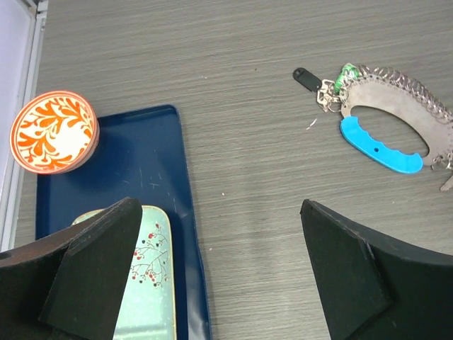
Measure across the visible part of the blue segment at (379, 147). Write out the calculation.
Actual span: about 11.6 cm
Edges: (340, 124), (419, 170)
Span in pixels = sqrt((419 - 340)^2 + (170 - 124)^2) = 91 px
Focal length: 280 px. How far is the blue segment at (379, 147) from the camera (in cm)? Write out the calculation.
Depth = focal length * actual span / span in pixels = 280 * 11.6 / 91 = 35.7 cm
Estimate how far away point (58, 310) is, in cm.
7.5
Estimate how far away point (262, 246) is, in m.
0.346
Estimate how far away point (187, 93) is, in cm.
42.2
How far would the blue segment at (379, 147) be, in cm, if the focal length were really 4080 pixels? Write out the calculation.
Depth = focal length * actual span / span in pixels = 4080 * 11.6 / 91 = 520.1 cm
